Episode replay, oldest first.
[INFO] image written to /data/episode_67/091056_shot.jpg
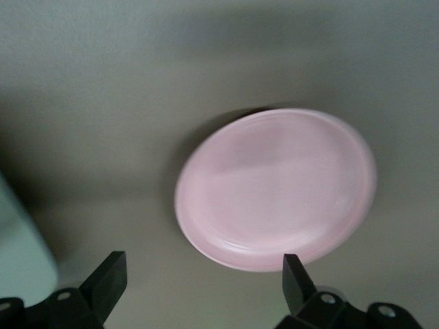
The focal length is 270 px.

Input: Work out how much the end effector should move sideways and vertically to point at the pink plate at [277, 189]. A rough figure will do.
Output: Shift it 7 centimeters right and 3 centimeters up.
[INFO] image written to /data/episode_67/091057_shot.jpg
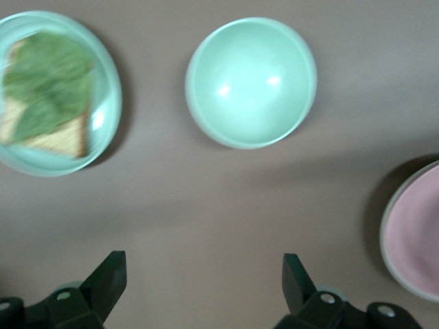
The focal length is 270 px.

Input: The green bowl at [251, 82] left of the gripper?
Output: nope
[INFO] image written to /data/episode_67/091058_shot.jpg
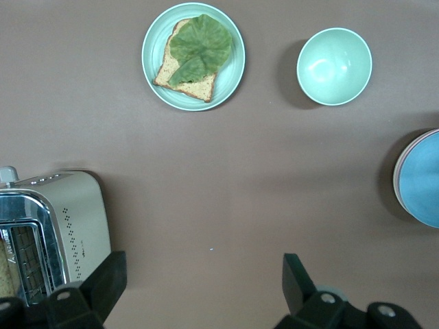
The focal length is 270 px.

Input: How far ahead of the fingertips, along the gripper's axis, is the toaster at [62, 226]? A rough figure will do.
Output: It's 26 centimeters.
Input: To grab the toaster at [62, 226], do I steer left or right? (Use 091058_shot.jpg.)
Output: Left, that's it.
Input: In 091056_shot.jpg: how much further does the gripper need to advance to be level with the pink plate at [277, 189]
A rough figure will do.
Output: Roughly 13 centimeters.
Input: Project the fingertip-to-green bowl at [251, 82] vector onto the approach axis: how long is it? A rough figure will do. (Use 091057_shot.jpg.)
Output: 18 centimeters forward.
